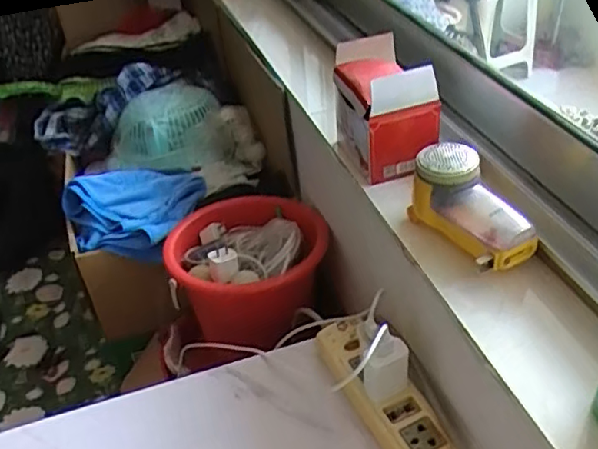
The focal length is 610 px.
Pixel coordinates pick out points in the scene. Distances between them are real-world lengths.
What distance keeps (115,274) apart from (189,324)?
133 mm

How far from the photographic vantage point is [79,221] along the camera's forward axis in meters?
0.946

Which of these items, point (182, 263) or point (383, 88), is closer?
point (383, 88)

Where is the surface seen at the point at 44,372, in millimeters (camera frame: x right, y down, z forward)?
(-454, 263, 1083)

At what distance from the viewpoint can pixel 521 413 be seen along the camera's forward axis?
429 mm

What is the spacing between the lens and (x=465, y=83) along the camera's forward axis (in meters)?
0.627

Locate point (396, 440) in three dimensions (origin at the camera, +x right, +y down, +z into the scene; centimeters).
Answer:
(8.6, 19.2, 53.9)

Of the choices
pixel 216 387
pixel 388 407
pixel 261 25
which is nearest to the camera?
pixel 388 407

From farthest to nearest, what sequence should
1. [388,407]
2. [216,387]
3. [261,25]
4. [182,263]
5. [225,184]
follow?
1. [261,25]
2. [225,184]
3. [182,263]
4. [216,387]
5. [388,407]

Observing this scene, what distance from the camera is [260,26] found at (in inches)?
49.03

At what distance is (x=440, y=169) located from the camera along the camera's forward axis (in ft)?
1.765

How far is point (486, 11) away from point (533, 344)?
2165 millimetres

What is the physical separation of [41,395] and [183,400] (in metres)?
0.544

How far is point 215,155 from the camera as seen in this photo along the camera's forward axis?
1.086m

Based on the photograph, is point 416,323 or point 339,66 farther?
point 339,66

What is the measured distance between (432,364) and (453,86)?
11.03 inches

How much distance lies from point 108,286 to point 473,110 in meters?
0.602

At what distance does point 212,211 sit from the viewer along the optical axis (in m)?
0.879

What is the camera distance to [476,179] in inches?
21.44

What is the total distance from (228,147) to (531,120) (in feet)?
1.886

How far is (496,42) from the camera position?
2613mm

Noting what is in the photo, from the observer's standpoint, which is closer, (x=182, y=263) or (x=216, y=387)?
(x=216, y=387)

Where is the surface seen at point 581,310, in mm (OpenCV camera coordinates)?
(259, 79, 557)
